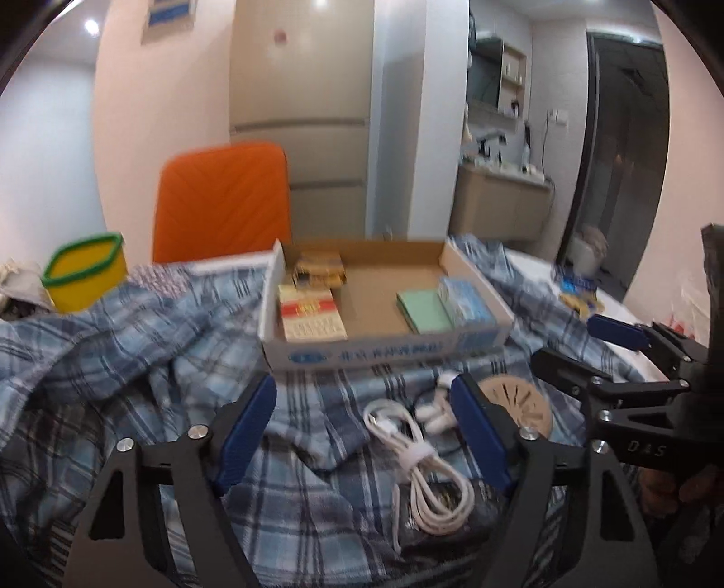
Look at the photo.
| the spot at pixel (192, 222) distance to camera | 54.1 cm |
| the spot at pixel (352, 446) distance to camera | 16.9 cm |
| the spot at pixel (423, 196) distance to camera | 120.2 cm |
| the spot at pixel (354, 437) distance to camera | 17.3 cm |
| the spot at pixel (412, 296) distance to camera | 31.7 cm |
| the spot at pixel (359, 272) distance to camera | 36.9 cm |
